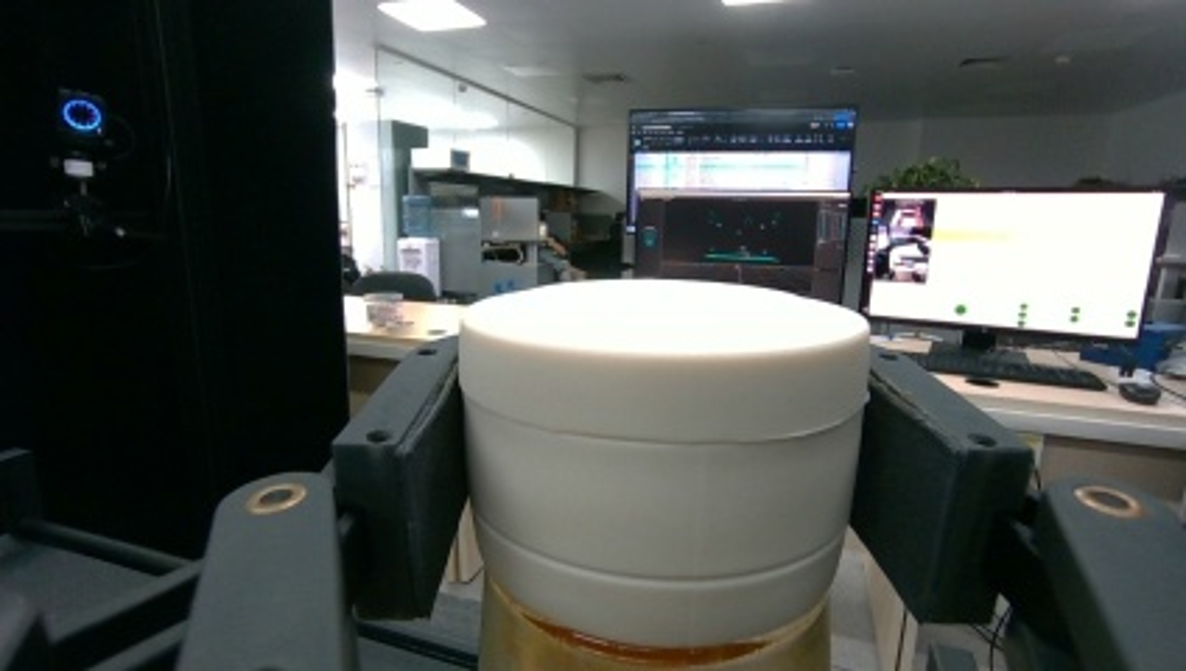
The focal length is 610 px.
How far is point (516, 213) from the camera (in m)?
4.628
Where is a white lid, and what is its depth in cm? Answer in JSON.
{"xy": [664, 420], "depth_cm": 6.6}
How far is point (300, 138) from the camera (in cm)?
114.0
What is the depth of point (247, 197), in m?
1.167
